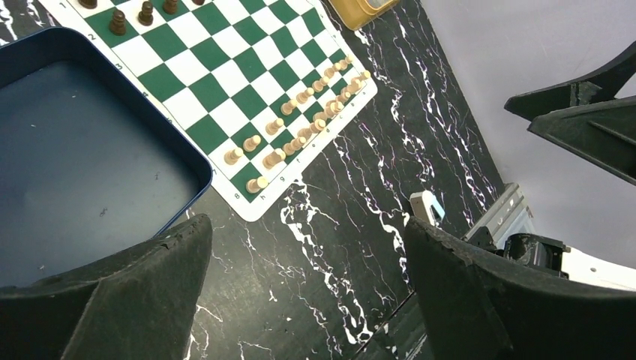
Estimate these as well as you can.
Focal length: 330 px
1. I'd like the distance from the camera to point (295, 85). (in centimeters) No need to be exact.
around 46 centimeters
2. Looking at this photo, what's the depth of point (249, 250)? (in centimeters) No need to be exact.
around 38 centimeters
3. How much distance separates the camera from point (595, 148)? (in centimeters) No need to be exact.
around 24 centimeters
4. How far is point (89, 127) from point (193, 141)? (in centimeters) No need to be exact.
around 10 centimeters
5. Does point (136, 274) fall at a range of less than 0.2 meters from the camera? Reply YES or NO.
YES
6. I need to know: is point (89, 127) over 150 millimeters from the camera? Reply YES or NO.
YES
